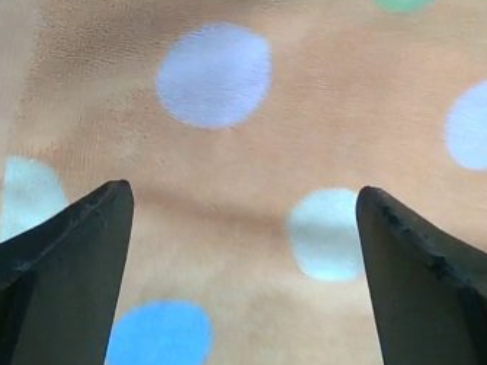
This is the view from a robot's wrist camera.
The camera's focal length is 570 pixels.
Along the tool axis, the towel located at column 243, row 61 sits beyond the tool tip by 3.1 in.
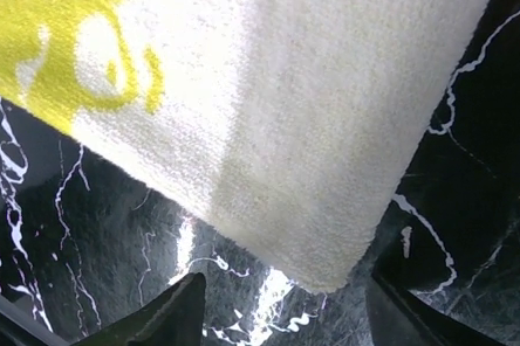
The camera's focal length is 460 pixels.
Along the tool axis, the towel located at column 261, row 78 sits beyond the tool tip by 0.8 in.
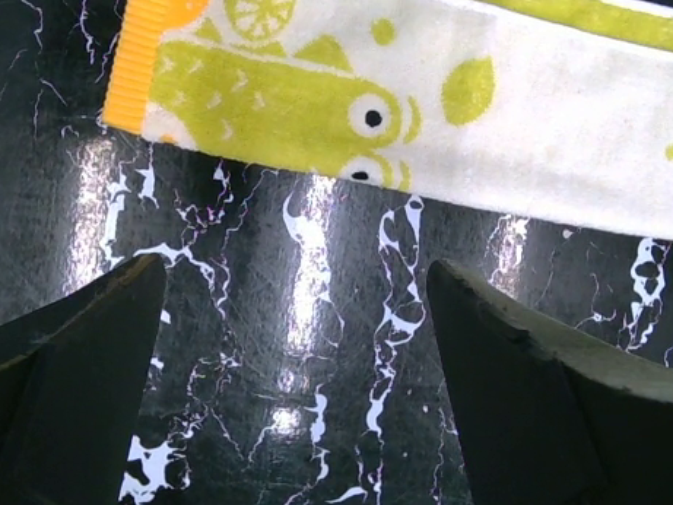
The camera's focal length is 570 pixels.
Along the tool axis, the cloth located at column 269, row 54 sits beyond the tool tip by 5.9 in.
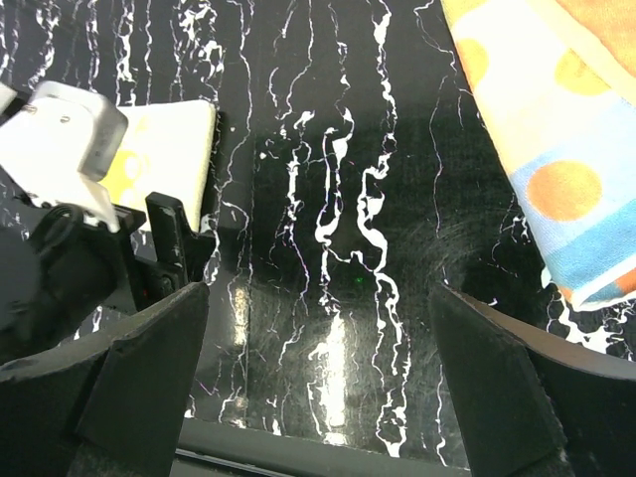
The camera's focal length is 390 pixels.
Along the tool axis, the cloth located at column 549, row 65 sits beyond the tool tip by 7.5 in.
